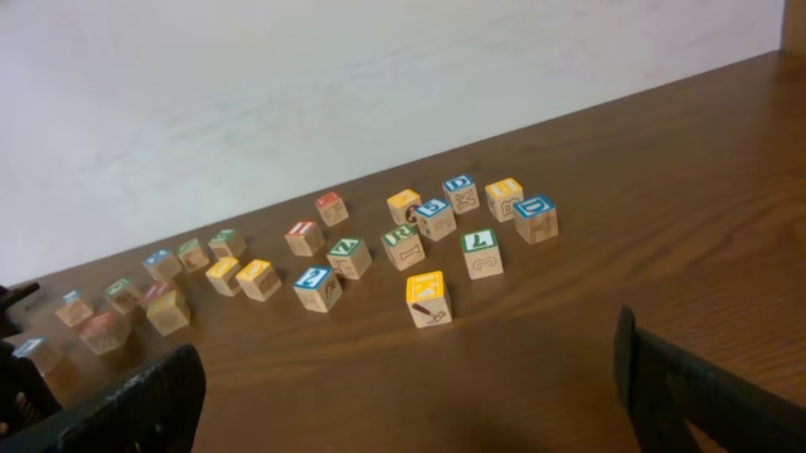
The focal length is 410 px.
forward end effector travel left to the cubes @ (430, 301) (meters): 0.195
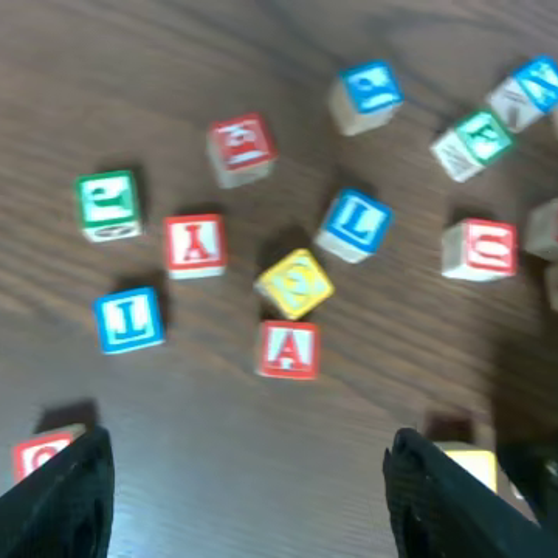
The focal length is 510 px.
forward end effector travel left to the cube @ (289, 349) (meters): 0.158
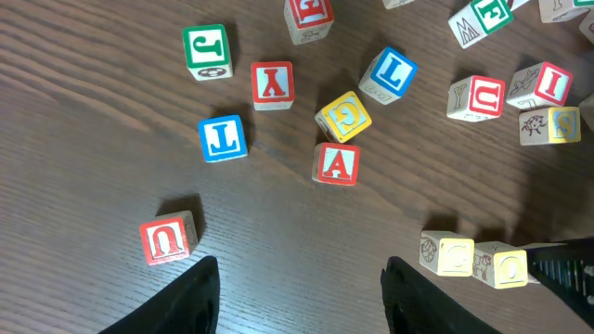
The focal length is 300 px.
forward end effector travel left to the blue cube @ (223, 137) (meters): 0.133
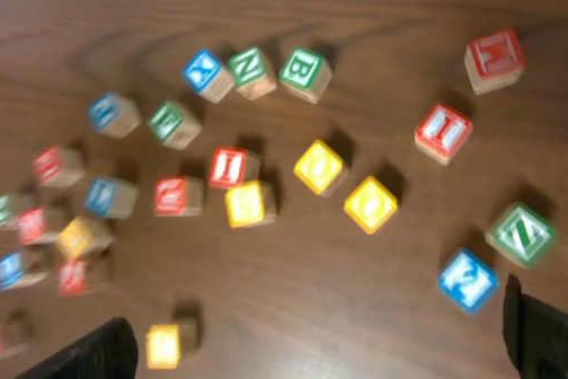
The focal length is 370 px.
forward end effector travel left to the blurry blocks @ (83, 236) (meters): 0.233
